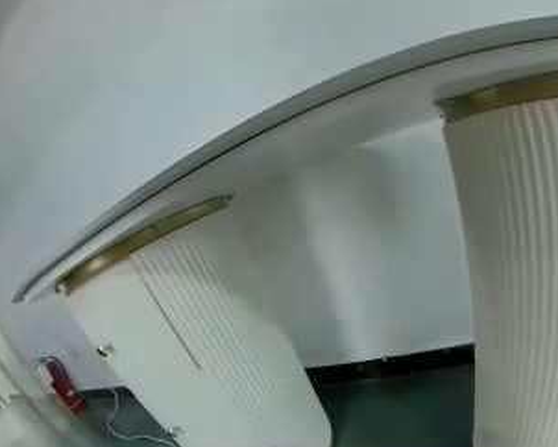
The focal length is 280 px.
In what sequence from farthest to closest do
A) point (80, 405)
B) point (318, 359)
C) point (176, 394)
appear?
point (80, 405) → point (318, 359) → point (176, 394)

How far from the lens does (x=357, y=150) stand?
0.72 m

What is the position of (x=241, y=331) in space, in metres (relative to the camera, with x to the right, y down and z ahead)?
(-0.073, 0.197, 0.490)

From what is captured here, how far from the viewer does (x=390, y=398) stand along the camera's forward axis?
2.336ft

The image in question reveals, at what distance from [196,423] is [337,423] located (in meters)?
0.49

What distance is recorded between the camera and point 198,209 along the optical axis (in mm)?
498

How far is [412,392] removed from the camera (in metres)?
0.70

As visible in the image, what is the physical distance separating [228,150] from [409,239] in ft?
1.97

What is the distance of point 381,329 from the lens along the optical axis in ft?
2.58

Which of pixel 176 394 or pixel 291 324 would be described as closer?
pixel 176 394

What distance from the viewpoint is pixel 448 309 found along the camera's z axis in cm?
71.0

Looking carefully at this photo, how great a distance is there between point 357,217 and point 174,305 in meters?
0.52

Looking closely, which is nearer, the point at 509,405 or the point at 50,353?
the point at 509,405

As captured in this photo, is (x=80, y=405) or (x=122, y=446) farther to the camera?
(x=80, y=405)

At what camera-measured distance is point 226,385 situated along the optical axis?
1.476 feet

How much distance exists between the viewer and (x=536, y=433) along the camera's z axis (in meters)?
0.23

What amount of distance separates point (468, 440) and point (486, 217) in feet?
2.05

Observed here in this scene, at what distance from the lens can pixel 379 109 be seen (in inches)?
9.82

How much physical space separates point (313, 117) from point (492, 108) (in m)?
0.18

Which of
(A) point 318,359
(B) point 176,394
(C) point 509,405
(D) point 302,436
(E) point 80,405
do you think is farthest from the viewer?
(E) point 80,405

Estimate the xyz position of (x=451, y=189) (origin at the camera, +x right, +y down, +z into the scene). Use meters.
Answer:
(0.429, -0.108, 0.661)

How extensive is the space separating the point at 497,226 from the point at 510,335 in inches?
5.70

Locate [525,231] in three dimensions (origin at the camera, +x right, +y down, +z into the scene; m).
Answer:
(0.247, -0.010, 0.232)
